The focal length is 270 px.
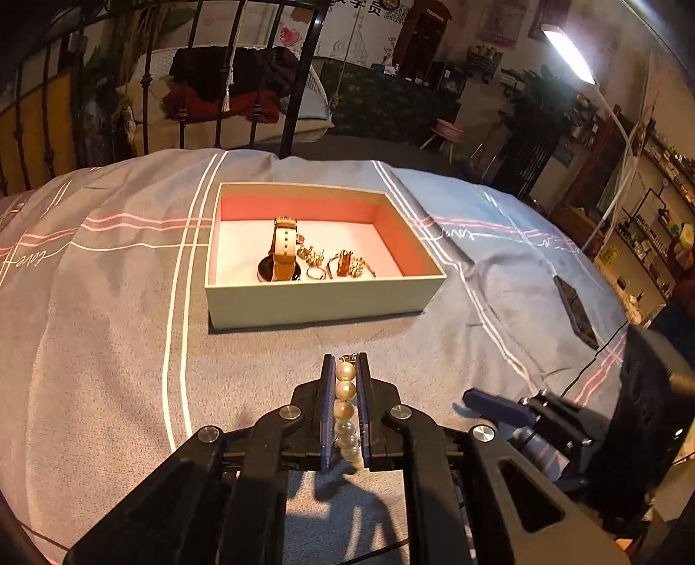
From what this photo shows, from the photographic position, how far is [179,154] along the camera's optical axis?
33.1cm

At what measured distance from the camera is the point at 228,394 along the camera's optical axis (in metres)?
0.154

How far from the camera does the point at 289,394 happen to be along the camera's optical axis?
168 millimetres

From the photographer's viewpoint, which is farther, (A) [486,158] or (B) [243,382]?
(A) [486,158]

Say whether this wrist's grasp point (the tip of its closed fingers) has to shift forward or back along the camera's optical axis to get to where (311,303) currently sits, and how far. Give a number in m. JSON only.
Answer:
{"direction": "forward", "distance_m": 0.066}

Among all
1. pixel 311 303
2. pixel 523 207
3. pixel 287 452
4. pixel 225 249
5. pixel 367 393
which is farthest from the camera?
pixel 523 207

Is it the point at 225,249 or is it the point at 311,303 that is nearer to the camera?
the point at 311,303

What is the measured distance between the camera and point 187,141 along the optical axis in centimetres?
88.1

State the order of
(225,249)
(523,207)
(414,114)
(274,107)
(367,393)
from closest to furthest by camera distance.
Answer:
(367,393) < (225,249) < (523,207) < (274,107) < (414,114)

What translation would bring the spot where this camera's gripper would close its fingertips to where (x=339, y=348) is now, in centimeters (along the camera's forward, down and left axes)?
(7.5, 0.9, 0.6)

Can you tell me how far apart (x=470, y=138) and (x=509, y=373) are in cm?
326.5

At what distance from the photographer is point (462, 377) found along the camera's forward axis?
0.207 metres

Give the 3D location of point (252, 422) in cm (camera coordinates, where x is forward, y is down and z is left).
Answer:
(14.7, 8.2, 6.0)

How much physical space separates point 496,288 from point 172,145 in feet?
4.173

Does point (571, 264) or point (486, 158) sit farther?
point (486, 158)

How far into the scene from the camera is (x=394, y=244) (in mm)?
304

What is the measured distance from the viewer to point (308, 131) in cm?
121.6

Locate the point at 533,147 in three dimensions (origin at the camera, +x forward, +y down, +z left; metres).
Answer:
(1.904, -1.466, -1.881)

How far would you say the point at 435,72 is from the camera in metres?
2.183

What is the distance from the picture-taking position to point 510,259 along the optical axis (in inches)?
14.72

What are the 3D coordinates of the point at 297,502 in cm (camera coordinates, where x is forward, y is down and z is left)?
(11.8, 12.2, 2.9)

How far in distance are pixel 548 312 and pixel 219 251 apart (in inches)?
17.30

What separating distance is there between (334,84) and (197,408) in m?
2.453

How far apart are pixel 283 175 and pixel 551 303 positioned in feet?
1.530

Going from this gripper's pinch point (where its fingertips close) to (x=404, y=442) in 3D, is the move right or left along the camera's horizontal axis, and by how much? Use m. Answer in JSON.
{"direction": "right", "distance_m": 0.017}

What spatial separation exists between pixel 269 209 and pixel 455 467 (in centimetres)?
29.1

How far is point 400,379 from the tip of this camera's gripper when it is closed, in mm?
85
